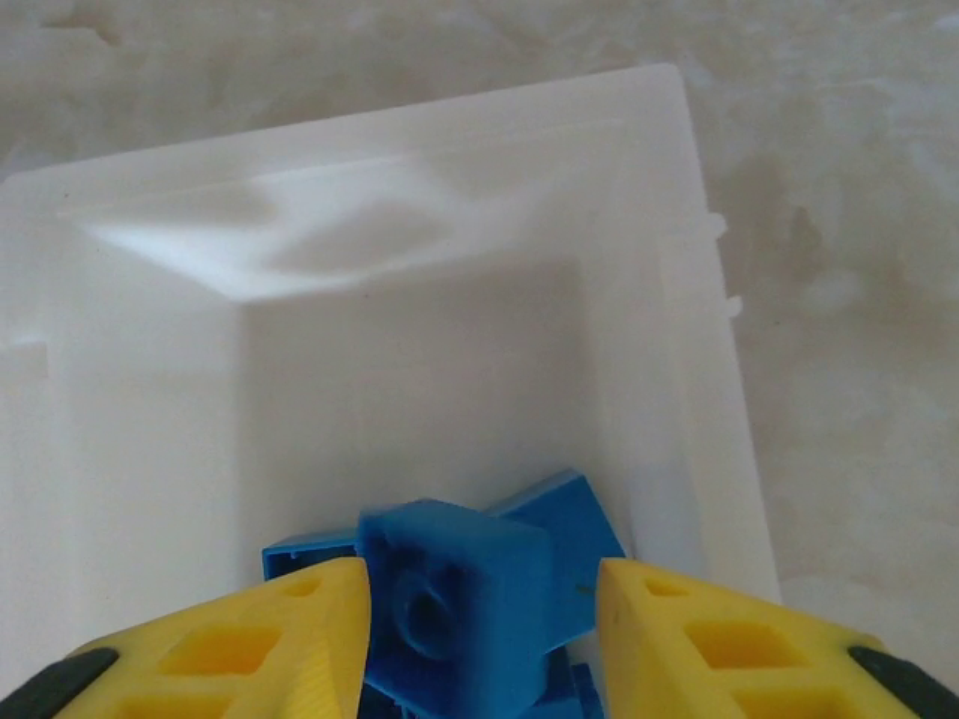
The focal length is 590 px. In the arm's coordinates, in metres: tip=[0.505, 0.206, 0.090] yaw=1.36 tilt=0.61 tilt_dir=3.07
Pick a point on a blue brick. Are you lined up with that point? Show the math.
Blue brick: pixel (460, 577)
Going straight down, the gripper lands at: (491, 568)
Gap right in the picture ≈ -0.007 m
Gap up in the picture ≈ -0.001 m
Picture right, in the arm's axes = (cos(yaw), sin(yaw)) = (cos(1.36), sin(1.36)) = (0.209, 0.978)
Picture up, in the arm's axes = (-sin(yaw), cos(yaw)) = (-0.978, 0.209)
Move = gap right · picture right + gap up · picture up = -0.007 · (0.209, 0.978) + (-0.001) · (-0.978, 0.209) = (0.000, -0.007) m
Target = tip + move = (0.505, 0.206) + (0.000, -0.007) = (0.505, 0.199) m
Distance to move = √(0.000² + (-0.007)²) = 0.007 m
Lined up (within 0.02 m)? 0.007 < 0.02, so yes
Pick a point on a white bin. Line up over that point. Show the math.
White bin: pixel (271, 333)
Going straight down, the gripper lands at: (491, 568)
Gap right in the picture ≈ -0.069 m
Gap up in the picture ≈ 0.057 m
Picture right, in the arm's axes = (cos(yaw), sin(yaw)) = (cos(1.36), sin(1.36)) = (0.209, 0.978)
Picture up, in the arm's axes = (-sin(yaw), cos(yaw)) = (-0.978, 0.209)
Move = gap right · picture right + gap up · picture up = -0.069 · (0.209, 0.978) + 0.057 · (-0.978, 0.209) = (-0.070, -0.056) m
Target = tip + move = (0.505, 0.206) + (-0.070, -0.056) = (0.435, 0.150) m
Distance to move = √((-0.070)² + (-0.056)²) = 0.090 m
Lined up to begin with (within 0.02 m)? 0.090 ≥ 0.02, so no
